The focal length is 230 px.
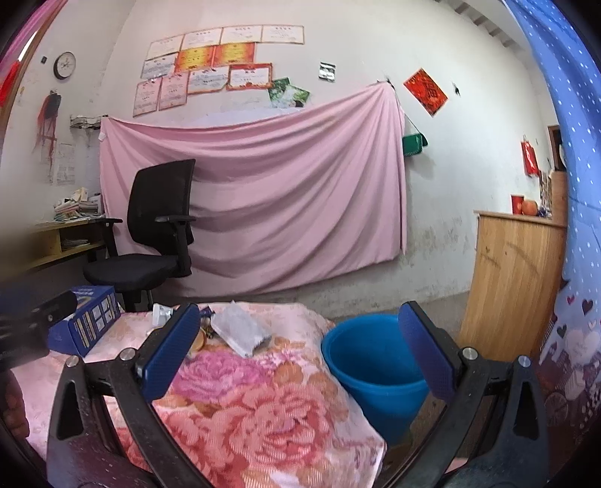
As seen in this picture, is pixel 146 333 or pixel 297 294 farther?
pixel 297 294

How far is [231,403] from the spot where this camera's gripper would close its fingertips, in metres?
0.183

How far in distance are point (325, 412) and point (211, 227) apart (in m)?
1.084

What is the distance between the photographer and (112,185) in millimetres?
973

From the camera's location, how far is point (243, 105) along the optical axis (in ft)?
3.664

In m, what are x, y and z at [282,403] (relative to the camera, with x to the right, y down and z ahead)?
(-0.016, 0.185, 0.212)

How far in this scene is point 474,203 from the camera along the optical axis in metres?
1.373

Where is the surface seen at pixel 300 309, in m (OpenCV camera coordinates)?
(0.008, 0.157, 0.499)

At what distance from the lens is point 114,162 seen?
96.8 centimetres

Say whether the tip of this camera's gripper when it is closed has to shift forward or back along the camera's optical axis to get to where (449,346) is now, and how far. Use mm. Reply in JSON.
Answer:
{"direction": "back", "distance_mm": 65}

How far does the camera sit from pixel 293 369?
0.281m

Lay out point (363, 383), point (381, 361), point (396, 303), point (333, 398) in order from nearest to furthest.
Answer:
point (333, 398), point (363, 383), point (381, 361), point (396, 303)

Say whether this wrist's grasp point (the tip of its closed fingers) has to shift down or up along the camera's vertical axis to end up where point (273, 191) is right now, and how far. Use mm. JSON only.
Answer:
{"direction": "up", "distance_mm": 278}

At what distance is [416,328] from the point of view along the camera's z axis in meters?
0.084

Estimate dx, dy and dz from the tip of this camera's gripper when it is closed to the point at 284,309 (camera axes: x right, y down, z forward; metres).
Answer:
(-0.029, 0.119, 0.368)

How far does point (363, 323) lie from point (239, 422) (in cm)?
38.1

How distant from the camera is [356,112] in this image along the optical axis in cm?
116.0

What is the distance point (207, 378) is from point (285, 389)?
0.334 feet

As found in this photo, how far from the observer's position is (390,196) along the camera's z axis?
121.2 cm

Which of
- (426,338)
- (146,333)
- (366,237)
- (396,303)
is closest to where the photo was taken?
(426,338)

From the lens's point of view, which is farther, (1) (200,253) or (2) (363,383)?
(1) (200,253)

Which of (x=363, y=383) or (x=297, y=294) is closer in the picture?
(x=363, y=383)

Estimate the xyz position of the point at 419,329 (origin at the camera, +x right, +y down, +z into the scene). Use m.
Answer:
(0.052, 0.038, 0.082)

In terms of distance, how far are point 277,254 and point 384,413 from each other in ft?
3.208

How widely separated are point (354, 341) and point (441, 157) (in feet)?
4.687

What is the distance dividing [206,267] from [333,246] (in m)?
0.687

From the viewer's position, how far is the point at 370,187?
1.191m
